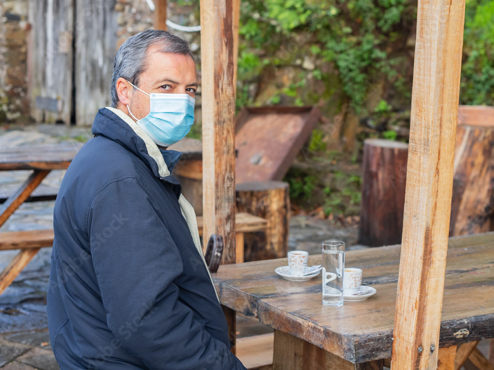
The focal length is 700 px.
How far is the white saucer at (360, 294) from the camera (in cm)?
245.9
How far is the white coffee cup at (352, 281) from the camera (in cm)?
248.8
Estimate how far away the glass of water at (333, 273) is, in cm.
237.7
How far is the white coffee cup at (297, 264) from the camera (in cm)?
277.0
